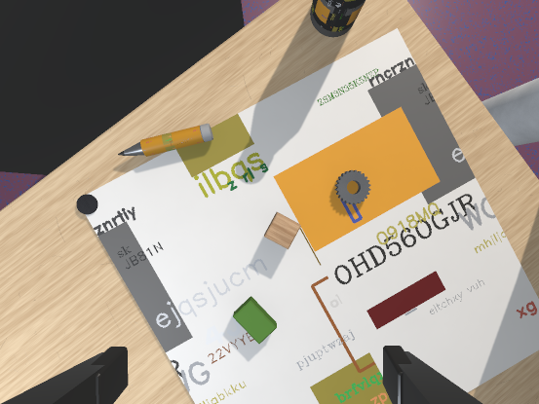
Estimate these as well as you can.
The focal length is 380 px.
1. If the gripper were to line up with the gear at (x=359, y=181), would it shift left or right?
Right
2. What distance along the pointing axis separates the jaws from the coin at (x=87, y=203) (cm)? Roughly is fine.
30 centimeters
3. Lateral shift needed to align the end effector with the marker at (x=171, y=141) (cm)? Roughly is fine.
Left 12 centimeters
4. At what distance from the camera does the gear at (x=359, y=181) appear (cm)? Roughly is fine.
42 centimeters
5. Lateral shift needed to align the end effector with the coin at (x=87, y=203) (cm)? Roughly is fine.
Left 21 centimeters
